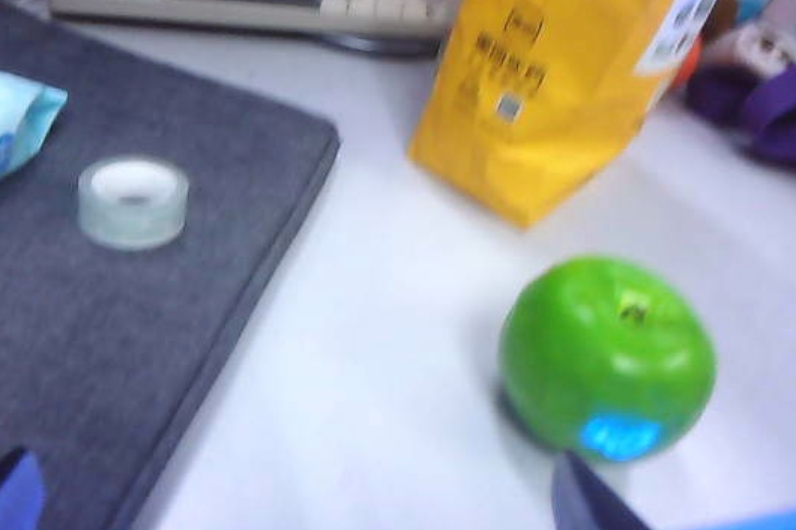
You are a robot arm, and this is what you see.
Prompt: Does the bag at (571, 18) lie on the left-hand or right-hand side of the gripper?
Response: right

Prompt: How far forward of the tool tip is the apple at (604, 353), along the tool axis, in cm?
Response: 12.2

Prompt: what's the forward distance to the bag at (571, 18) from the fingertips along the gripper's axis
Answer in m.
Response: 0.277

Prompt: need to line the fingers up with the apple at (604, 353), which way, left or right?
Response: right

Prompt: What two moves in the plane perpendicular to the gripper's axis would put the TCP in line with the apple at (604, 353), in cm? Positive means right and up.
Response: (9.6, -9.2)

